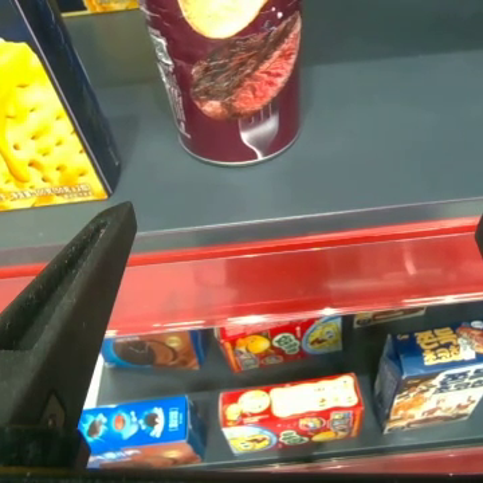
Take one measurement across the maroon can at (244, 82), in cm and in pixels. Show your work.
Actual size ~ 6.0 cm
Edges: (164, 82), (298, 82)
Size in the image = 298 - 164 = 134 px
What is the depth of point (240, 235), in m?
0.192
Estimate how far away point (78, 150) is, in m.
0.186
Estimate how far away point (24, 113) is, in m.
0.171
